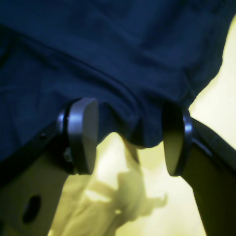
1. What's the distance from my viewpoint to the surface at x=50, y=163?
78 millimetres
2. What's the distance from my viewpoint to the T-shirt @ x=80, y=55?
160 millimetres
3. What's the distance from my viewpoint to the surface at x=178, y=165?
90 millimetres
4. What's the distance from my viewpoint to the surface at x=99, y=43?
169 millimetres
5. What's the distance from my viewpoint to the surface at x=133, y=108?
176 millimetres
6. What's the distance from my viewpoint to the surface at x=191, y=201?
230 millimetres
